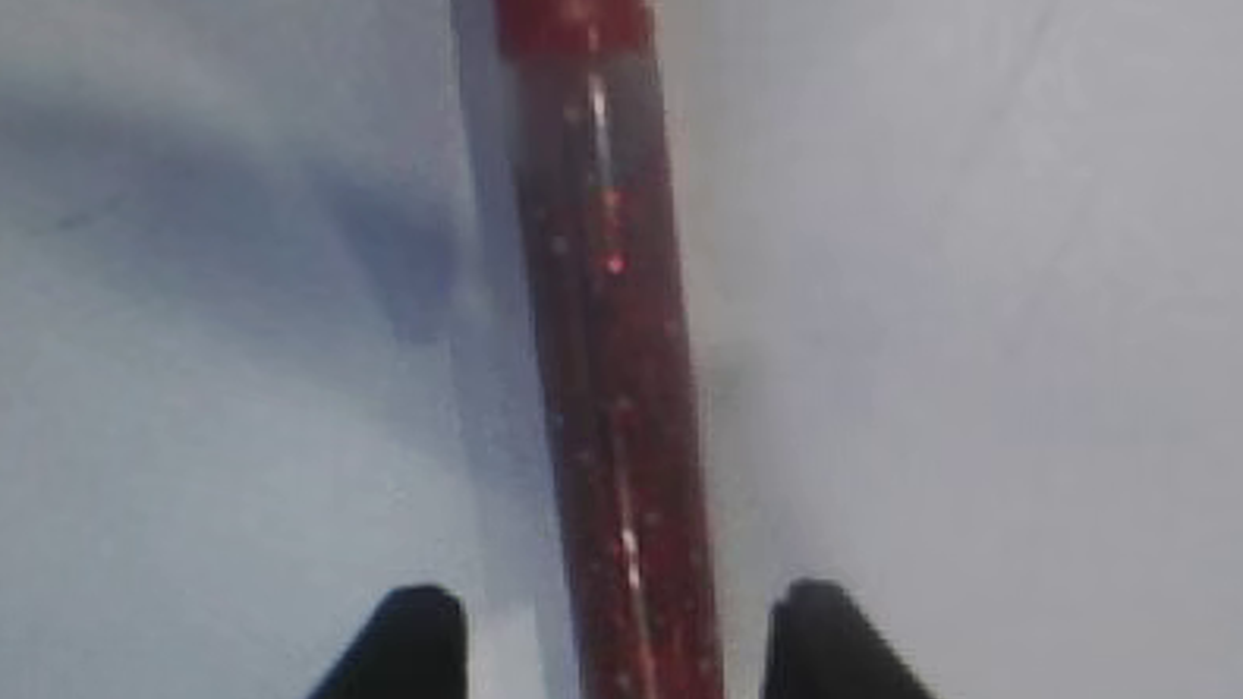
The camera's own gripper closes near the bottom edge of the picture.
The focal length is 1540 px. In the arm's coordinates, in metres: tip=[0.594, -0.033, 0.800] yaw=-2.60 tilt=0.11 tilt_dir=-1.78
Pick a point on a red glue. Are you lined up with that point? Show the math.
Red glue: pixel (599, 306)
Going straight down, the gripper lands at: (596, 555)
Gap right in the picture: about 0.001 m
Gap up in the picture: about 0.024 m
Picture right, in the arm's axes = (cos(yaw), sin(yaw)) = (cos(-2.60), sin(-2.60)) = (-0.857, -0.516)
Picture up, in the arm's axes = (-sin(yaw), cos(yaw)) = (0.516, -0.857)
Move = gap right * picture right + gap up * picture up = 0.001 * (-0.857, -0.516) + 0.024 * (0.516, -0.857) = (0.012, -0.021) m
New position = tip + move = (0.594, -0.033) + (0.012, -0.021) = (0.606, -0.054) m
Distance to move = sqrt(0.012^2 + (-0.021)^2) = 0.024 m
Lined up (within 0.02 m)? 0.024 >= 0.02, so no
